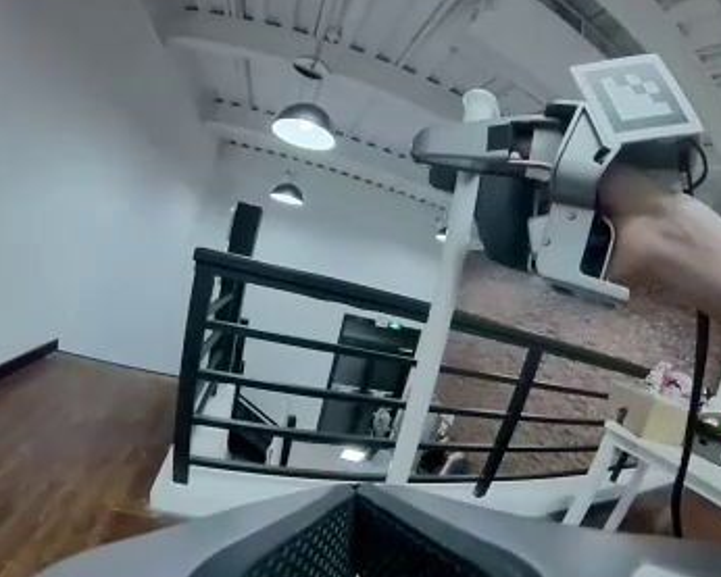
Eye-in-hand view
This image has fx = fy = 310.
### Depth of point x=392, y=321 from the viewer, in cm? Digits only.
706.3

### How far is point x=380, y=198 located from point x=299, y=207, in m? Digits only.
1.674

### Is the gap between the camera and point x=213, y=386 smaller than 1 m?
no

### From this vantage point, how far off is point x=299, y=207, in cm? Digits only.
610.3

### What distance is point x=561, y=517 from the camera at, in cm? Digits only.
143.7

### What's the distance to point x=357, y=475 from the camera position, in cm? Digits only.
117.7

